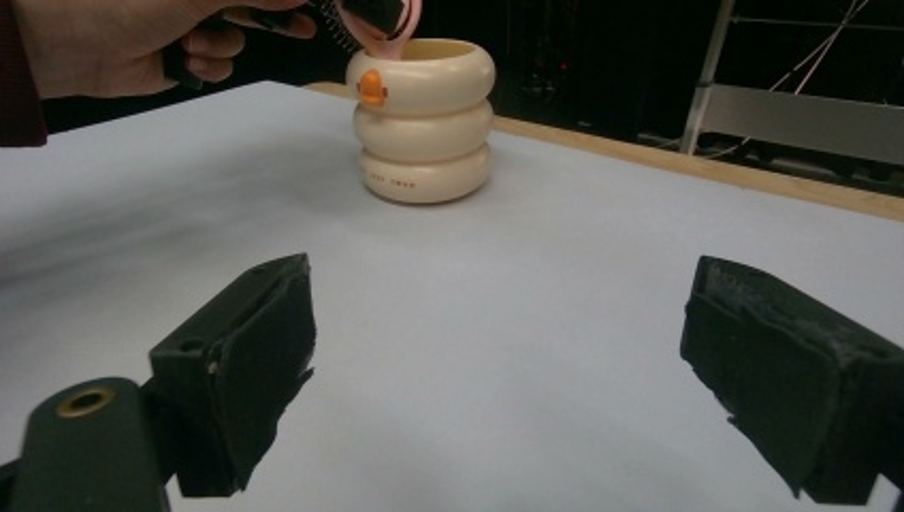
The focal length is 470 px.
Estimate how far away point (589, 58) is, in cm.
184.5
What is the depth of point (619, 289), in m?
0.256
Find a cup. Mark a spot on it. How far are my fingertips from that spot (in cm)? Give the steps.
Where the fingertips would meet: at (488, 282), depth ≈ 11.2 cm
Cup: at (423, 112), depth ≈ 29.6 cm
Forward = object depth - fingertip depth = 29.6 - 11.2 = 18.4 cm
Right of the fingertips ≈ -2.7 cm
Down from the fingertips ≈ -9.8 cm
Straight-line distance = sqrt(forward^2 + right^2 + down^2) = sqrt(18.4^2 + (-2.7)^2 + (-9.8)^2) = 21.0 cm
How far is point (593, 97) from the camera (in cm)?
188.9
